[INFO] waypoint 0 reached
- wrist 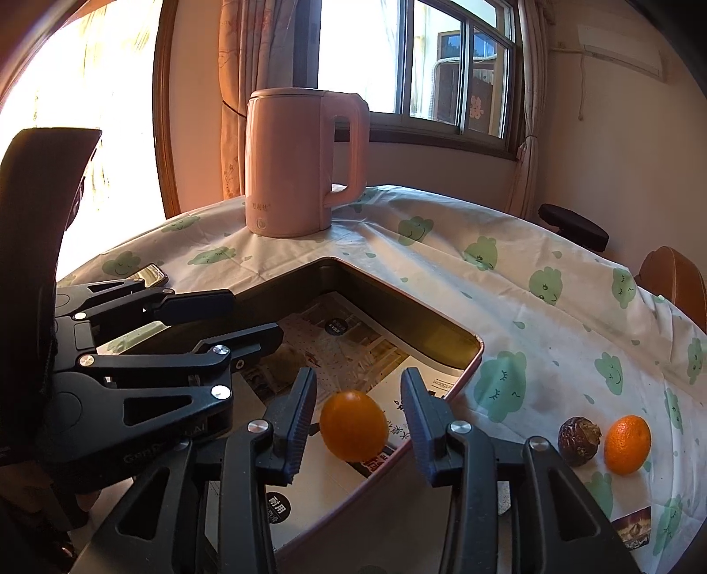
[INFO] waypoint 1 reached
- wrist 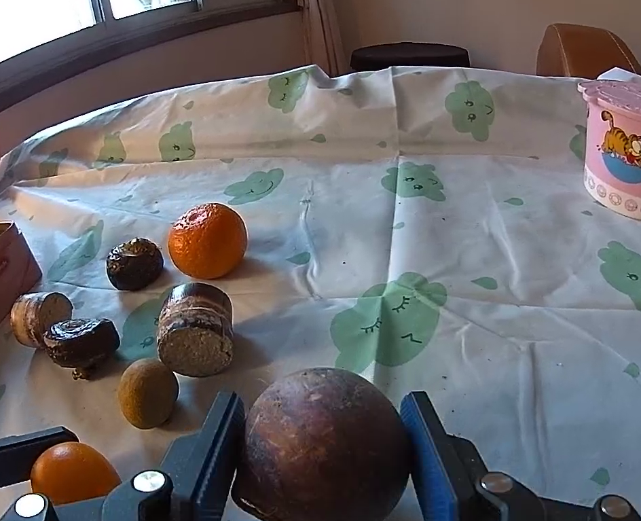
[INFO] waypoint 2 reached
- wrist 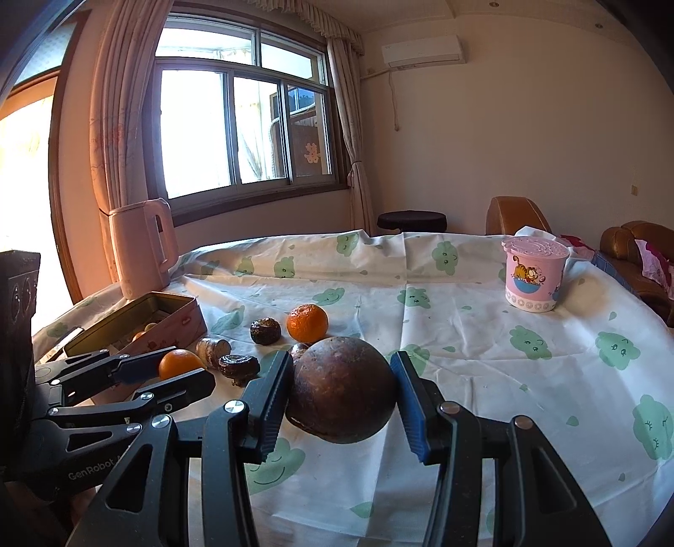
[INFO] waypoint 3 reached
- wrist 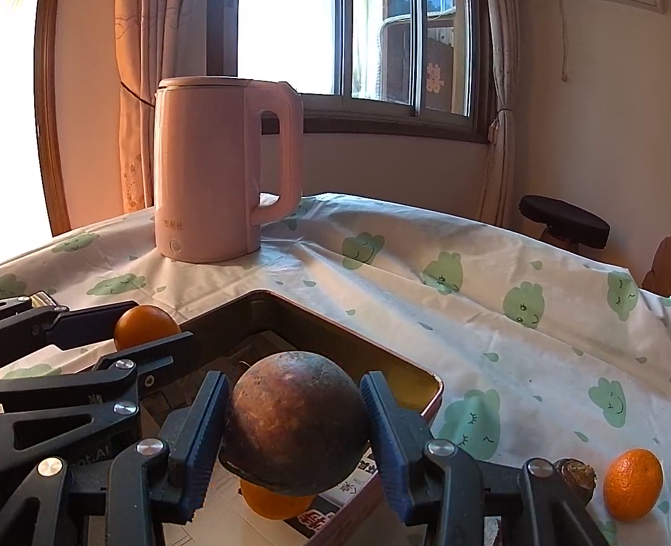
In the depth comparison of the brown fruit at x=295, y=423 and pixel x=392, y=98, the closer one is the brown fruit at x=295, y=423.
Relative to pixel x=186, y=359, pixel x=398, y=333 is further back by 0.136 meters.
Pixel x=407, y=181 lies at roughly 1.695 meters from the camera.
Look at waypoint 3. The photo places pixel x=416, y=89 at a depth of 1.623 meters.
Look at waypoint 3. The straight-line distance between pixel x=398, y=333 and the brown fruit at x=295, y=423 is 0.201 meters.
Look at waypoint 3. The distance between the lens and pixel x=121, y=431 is 0.077 meters.
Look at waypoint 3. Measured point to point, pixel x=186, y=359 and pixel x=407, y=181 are 1.688 meters apart.
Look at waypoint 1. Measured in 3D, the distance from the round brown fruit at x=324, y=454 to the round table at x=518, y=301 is 0.142 meters.
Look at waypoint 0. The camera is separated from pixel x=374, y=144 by 1.115 meters.
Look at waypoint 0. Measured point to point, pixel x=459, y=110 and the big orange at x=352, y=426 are 1.895 meters apart.
